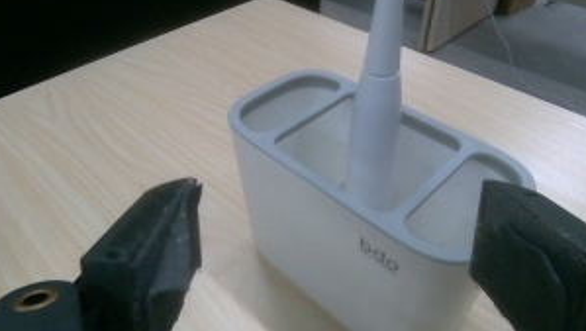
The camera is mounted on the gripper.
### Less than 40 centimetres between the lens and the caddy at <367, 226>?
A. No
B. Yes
B

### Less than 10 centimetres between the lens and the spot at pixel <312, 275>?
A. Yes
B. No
B

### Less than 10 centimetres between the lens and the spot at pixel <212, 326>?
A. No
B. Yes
A

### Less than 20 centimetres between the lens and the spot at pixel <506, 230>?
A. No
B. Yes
B

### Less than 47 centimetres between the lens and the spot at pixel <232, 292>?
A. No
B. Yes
B

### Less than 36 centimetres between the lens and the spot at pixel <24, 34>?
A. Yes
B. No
B

